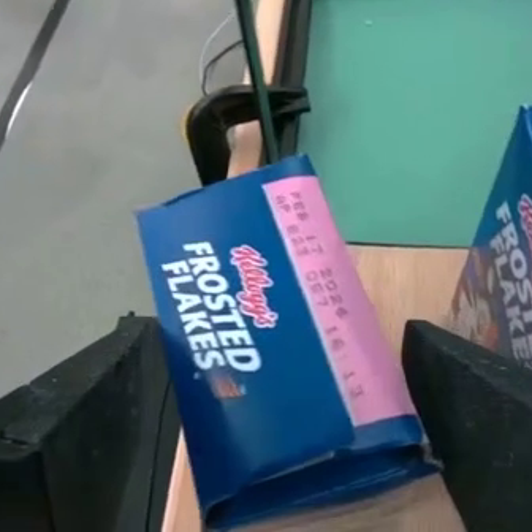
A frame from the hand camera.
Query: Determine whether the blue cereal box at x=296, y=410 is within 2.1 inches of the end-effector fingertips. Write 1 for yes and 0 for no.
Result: 1
